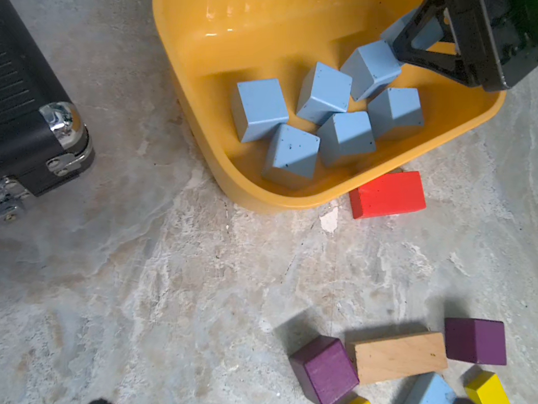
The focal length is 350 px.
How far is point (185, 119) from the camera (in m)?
0.254
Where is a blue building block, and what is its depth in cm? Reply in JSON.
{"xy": [371, 64], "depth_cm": 27.8}
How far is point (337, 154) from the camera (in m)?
0.257
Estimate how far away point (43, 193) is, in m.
0.205
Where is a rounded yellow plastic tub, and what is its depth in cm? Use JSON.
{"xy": [267, 3], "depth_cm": 28.1}
